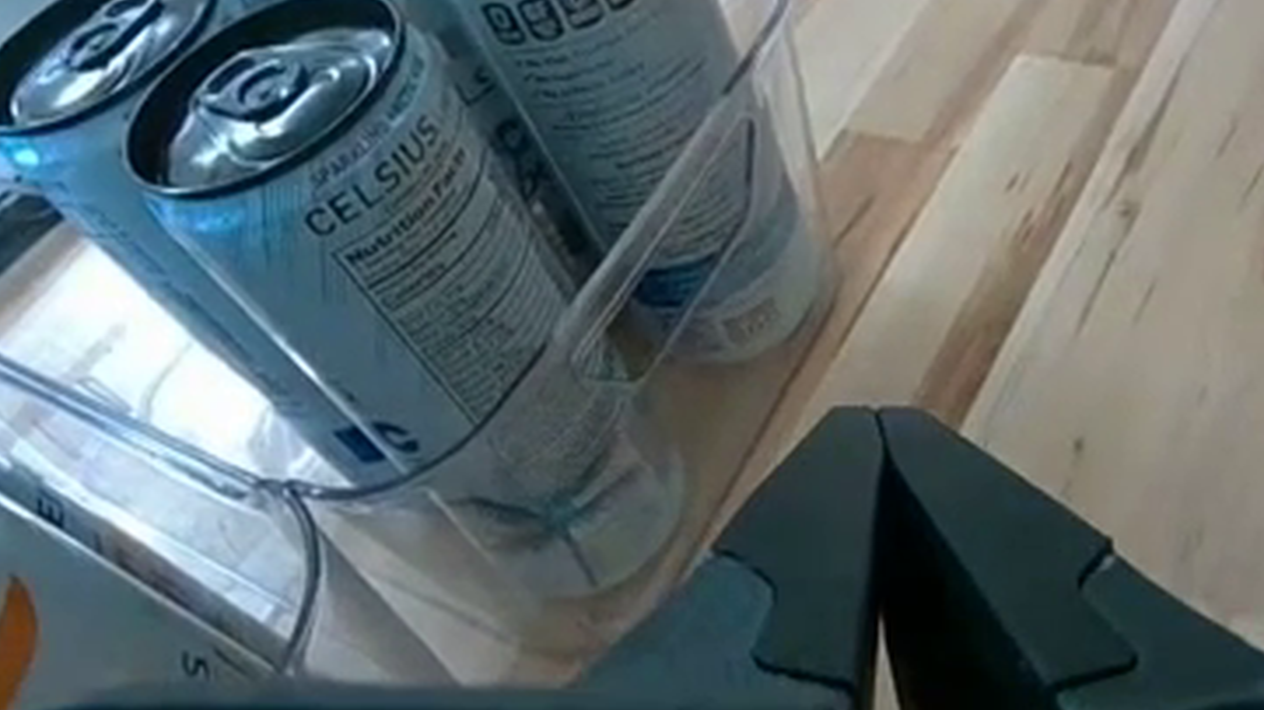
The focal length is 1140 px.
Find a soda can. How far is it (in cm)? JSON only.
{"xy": [313, 166], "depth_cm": 18.8}
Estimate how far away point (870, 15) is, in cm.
42.7
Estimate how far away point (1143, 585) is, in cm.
7.0
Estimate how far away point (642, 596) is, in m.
0.296
